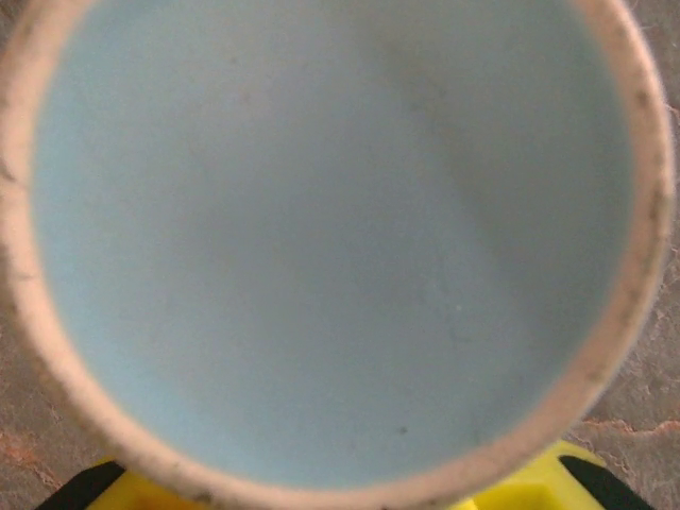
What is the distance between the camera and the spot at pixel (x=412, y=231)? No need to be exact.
2 in
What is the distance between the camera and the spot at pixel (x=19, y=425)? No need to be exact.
6 in
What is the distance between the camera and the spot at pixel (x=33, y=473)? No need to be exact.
6 in
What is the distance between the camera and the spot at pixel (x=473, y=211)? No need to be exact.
2 in
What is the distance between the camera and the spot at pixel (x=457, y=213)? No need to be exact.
2 in
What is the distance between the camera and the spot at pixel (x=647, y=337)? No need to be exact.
5 in
